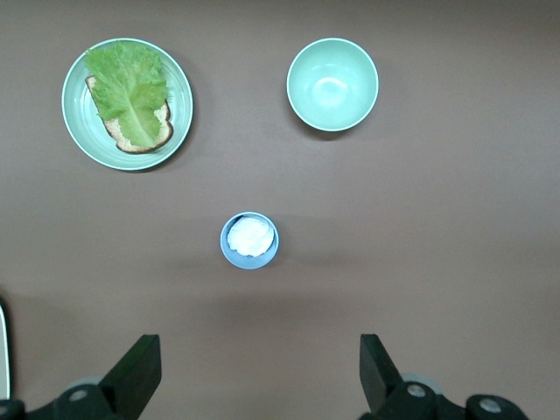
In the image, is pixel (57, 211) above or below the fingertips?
above
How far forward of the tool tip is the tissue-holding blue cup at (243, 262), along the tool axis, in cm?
37 cm
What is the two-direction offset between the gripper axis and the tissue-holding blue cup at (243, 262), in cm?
left by 5 cm / down by 5 cm
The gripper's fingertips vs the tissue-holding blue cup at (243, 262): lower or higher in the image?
lower
